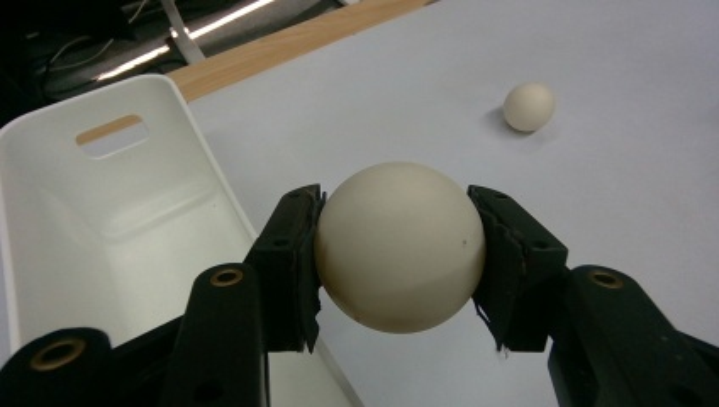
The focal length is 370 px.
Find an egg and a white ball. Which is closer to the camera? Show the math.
Egg: at (401, 250), depth ≈ 7.9 cm
White ball: at (529, 97), depth ≈ 29.5 cm
Compare the depths: 7.9 < 29.5
Answer: egg
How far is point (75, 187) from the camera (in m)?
0.241
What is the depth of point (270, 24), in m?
1.684
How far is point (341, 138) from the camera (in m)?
0.323
